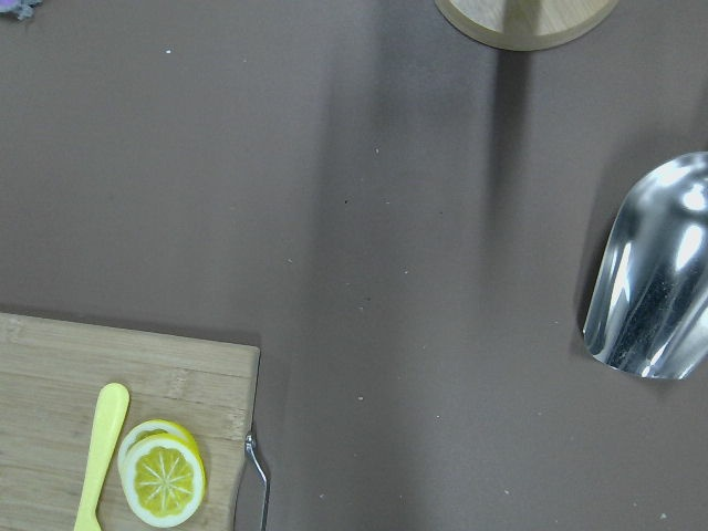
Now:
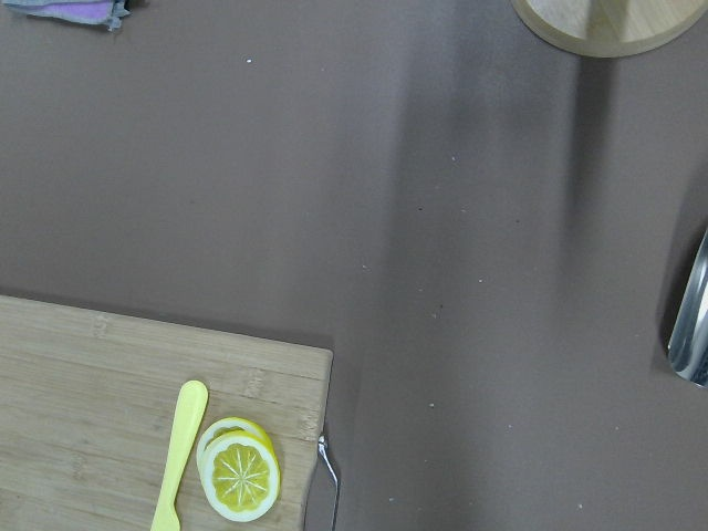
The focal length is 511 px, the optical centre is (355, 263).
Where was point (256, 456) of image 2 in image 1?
[179, 458]
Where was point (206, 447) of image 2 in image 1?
[127, 452]
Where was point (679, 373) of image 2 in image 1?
[596, 356]
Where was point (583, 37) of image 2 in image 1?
[500, 30]
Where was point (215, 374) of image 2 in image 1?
[136, 376]
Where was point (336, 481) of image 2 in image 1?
[266, 481]
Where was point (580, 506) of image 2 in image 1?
[506, 492]
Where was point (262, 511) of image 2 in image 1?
[187, 515]
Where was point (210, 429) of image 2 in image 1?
[132, 433]
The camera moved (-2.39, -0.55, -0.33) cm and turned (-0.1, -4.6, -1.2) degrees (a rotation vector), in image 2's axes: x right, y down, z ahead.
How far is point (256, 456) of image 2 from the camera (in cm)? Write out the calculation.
In image 1: (179, 458)
Lens distortion: small
Corrected for the turn = (179, 458) rotated by (0.1, 4.6, 1.2) degrees = (220, 449)
Parallax in x = 220 - 256 = -36 px
Pixels from centre = 220 - 355 = -135 px
Depth = (focal length × move right - pixels from centre × move ahead) / parallax = (511 × (-2.39) - (-135) × (-0.33)) / (-36) = (-1221.29 - 44.55) / (-36) = -1265.84 / (-36) = 35.2 cm
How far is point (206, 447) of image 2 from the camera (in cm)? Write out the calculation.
In image 1: (127, 452)
Lens distortion: small
Corrected for the turn = (127, 452) rotated by (0.1, 4.6, 1.2) degrees = (171, 441)
Parallax in x = 171 - 206 = -35 px
Pixels from centre = 171 - 355 = -184 px
Depth = (focal length × move right - pixels from centre × move ahead) / parallax = (511 × (-2.39) - (-184) × (-0.33)) / (-35) = (-1221.29 - 60.72) / (-35) = -1282.01 / (-35) = 36.6 cm
